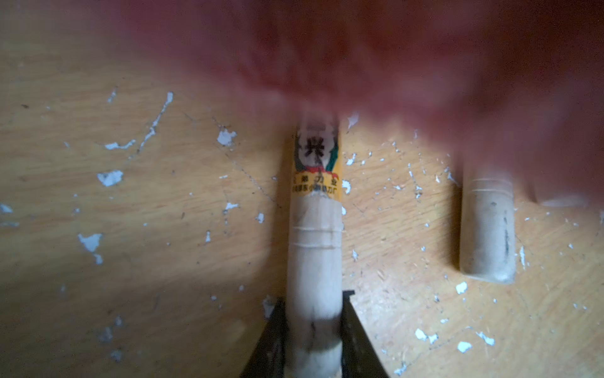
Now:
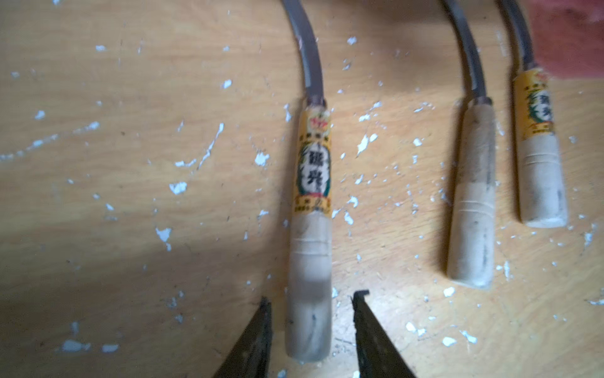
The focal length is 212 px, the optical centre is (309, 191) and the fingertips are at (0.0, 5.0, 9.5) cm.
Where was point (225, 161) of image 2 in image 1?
[177, 141]
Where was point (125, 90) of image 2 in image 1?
[29, 48]
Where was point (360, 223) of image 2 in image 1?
[355, 212]
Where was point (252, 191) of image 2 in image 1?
[215, 179]
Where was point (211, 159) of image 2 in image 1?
[157, 139]
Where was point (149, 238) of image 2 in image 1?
[69, 248]
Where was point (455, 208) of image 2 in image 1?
[465, 189]
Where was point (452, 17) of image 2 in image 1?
out of view
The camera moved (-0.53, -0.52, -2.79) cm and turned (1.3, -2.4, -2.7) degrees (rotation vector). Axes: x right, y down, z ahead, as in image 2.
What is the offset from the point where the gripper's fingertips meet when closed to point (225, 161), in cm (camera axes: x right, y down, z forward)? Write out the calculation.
In image 1: (177, 141)
Lens distortion: small
Without the rotation = (177, 141) rotated by (-1.3, 2.4, 2.7) degrees = (192, 141)
Parallax in x = 192 - 225 = -33 px
Pixels from centre = 192 - 309 = -117 px
Depth = (focal length * move right - pixels from centre * move ahead) / parallax = (212 * (-0.53) - (-117) * (-2.79)) / (-33) = (-112.36 - 326.43) / (-33) = -438.79 / (-33) = 13.3 cm
Right of the camera = (x - centre x) * depth / focal length = (225 - 309) * 13.3 / 212 = -5.3 cm
Down from the camera = (y - centre y) * depth / focal length = (161 - 191) * 13.3 / 212 = -1.9 cm
Offset = (right, down, depth) - fingertips = (-5.3, -1.9, 13.3) - (0.0, 5.0, 9.5) = (-5.3, -6.9, 3.8) cm
Between the fingers? no
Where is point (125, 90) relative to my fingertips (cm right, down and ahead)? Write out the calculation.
In image 1: (29, 48)
Lens distortion: small
Without the rotation = (29, 48) rotated by (-1.3, 2.4, 2.7) degrees = (62, 50)
Parallax in x = 62 - 125 = -63 px
Pixels from centre = 62 - 309 = -247 px
Depth = (focal length * move right - pixels from centre * move ahead) / parallax = (212 * (-0.53) - (-247) * (-2.79)) / (-63) = (-112.36 - 689.13) / (-63) = -801.49 / (-63) = 12.7 cm
Right of the camera: about -11.1 cm
Down from the camera: about -5.7 cm
Offset = (right, down, depth) - fingertips = (-11.1, -5.7, 12.7) - (0.0, 5.0, 9.5) = (-11.1, -10.7, 3.2) cm
Between the fingers? no
